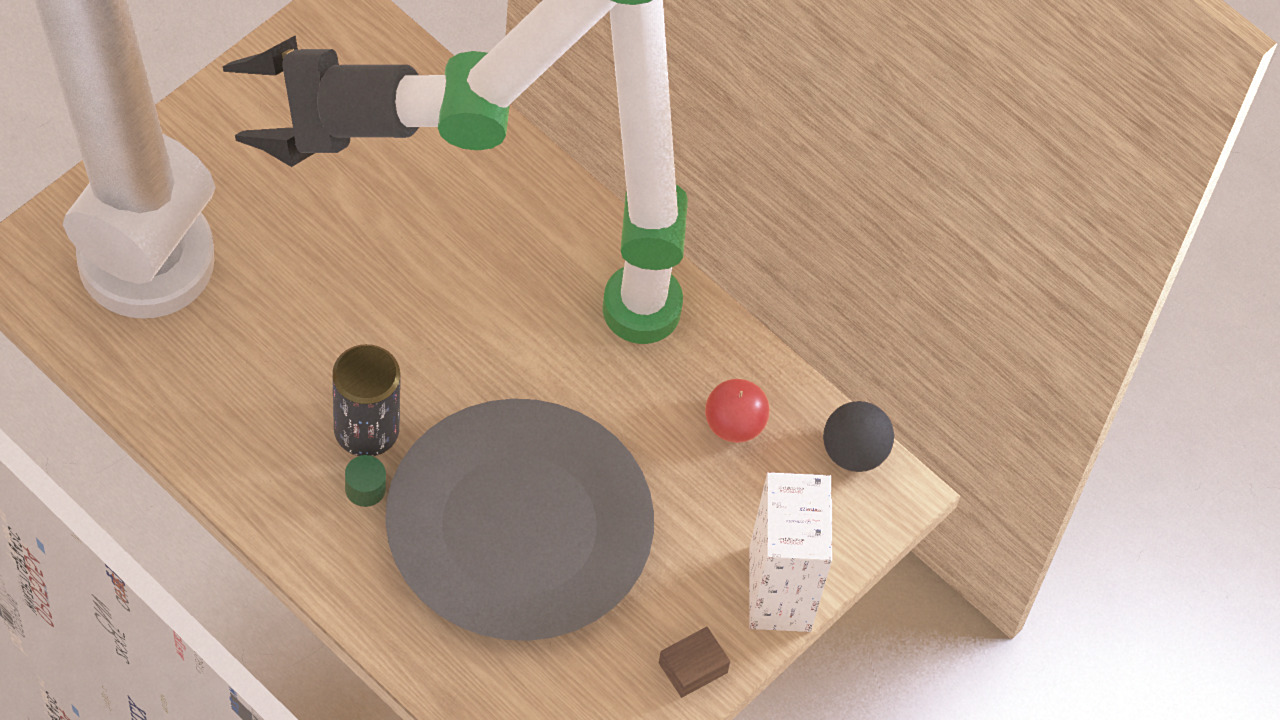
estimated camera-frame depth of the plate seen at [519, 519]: 318 cm
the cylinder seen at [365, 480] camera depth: 315 cm
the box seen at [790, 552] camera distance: 300 cm
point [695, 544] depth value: 318 cm
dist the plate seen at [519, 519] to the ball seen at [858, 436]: 35 cm
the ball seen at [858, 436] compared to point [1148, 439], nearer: the ball seen at [858, 436]
